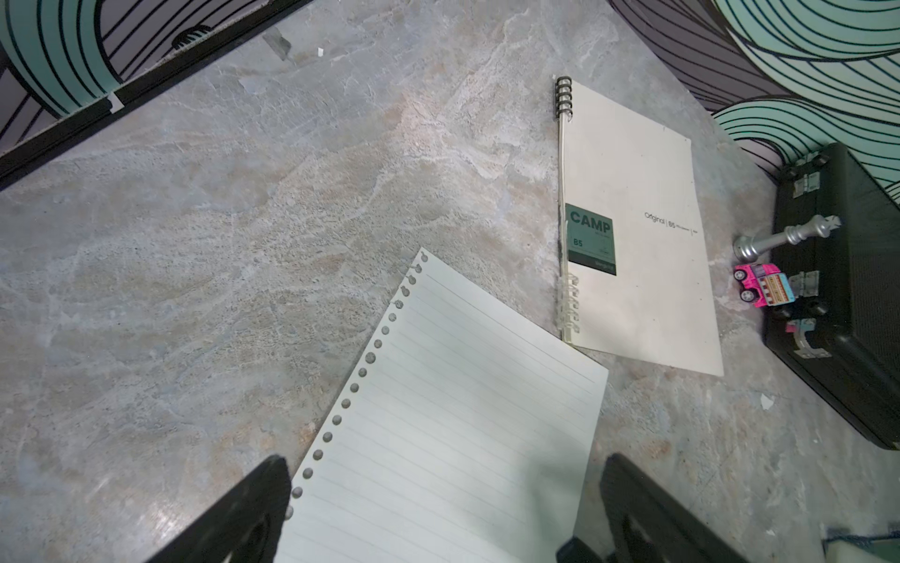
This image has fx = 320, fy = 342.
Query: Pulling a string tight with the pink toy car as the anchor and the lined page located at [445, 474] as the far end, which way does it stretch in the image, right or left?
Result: left
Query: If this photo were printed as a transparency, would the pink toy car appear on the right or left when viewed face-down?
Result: left
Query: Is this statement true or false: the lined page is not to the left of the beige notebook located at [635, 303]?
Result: false
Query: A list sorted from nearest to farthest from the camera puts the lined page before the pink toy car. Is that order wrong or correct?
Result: correct
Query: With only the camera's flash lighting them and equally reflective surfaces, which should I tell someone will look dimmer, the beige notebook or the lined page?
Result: the beige notebook
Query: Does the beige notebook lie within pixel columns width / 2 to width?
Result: yes
